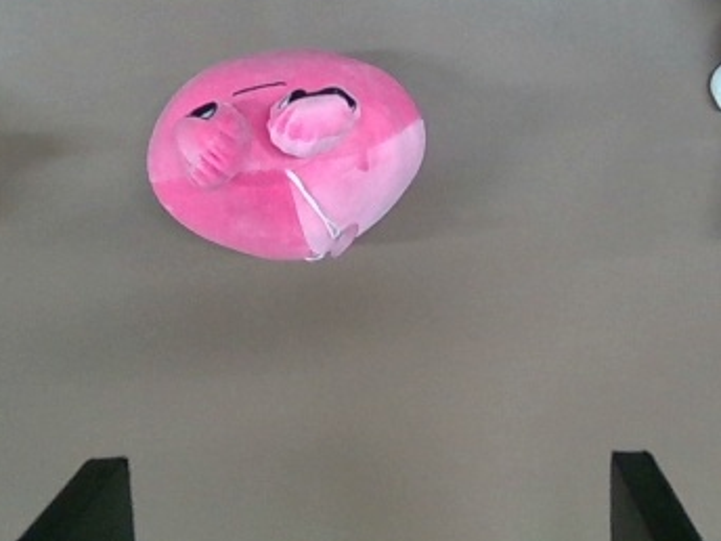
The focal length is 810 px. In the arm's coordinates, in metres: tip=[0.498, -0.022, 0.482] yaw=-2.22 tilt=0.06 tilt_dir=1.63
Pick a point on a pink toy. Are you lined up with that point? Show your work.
Pink toy: at (283, 149)
Where the gripper would land: (434, 154)
Offset right in the picture: about -0.081 m
Offset up in the picture: about 0.027 m
Picture right, in the arm's axes = (cos(yaw), sin(yaw)) = (cos(-2.22), sin(-2.22)) = (-0.605, -0.797)
Picture up, in the arm's axes = (-sin(yaw), cos(yaw)) = (0.797, -0.605)
Move = offset right * picture right + offset up * picture up = -0.081 * (-0.605, -0.797) + 0.027 * (0.797, -0.605) = (0.071, 0.048) m
Goal = tip + move = (0.498, -0.022) + (0.071, 0.048) = (0.569, 0.026) m
Length of the move = sqrt(0.071^2 + 0.048^2) = 0.086 m
Lined up (within 0.02 m)? 0.086 >= 0.02, so no
